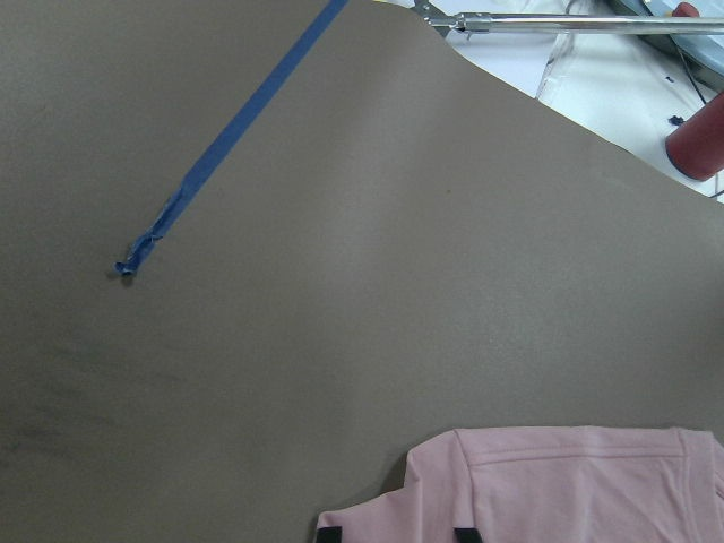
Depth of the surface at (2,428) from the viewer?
194mm

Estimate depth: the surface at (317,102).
312mm

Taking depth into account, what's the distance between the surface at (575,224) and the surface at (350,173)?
147mm

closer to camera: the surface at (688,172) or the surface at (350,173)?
The surface at (350,173)

